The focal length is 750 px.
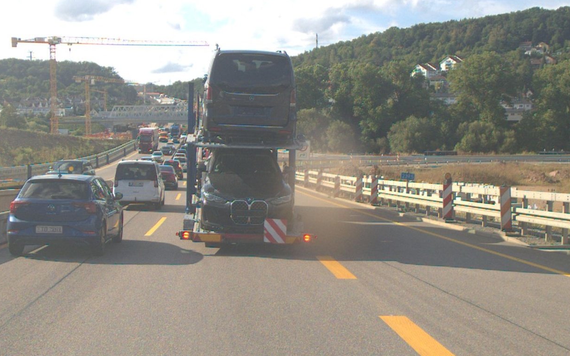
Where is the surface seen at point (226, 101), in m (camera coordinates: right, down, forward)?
(-1.12, -1.40, 14.45)

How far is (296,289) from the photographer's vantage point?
10.1 metres

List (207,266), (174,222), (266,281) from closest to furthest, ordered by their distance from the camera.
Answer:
(266,281)
(207,266)
(174,222)

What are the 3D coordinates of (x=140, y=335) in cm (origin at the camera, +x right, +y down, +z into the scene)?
(-138, 144, 715)

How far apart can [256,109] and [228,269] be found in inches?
145

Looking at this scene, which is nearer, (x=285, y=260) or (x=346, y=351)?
(x=346, y=351)

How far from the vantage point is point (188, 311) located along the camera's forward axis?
329 inches

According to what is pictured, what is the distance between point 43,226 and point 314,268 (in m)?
4.66

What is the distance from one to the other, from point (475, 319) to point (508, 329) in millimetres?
533

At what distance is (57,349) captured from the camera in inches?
256

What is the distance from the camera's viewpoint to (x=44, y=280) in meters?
10.6

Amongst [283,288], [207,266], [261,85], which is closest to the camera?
[283,288]

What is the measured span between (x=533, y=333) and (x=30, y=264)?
27.4 ft

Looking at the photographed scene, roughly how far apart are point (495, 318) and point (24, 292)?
5.74 meters

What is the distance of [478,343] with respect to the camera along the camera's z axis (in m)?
7.09

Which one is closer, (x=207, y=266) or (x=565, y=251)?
(x=207, y=266)

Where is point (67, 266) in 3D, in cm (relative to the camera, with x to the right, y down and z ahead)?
(-356, 139, 1216)

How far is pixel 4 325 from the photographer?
7.49m

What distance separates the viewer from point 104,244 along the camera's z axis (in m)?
13.5

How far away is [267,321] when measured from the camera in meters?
7.89

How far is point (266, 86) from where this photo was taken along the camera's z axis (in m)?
14.5

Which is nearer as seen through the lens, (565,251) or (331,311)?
(331,311)

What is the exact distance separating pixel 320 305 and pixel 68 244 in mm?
5503
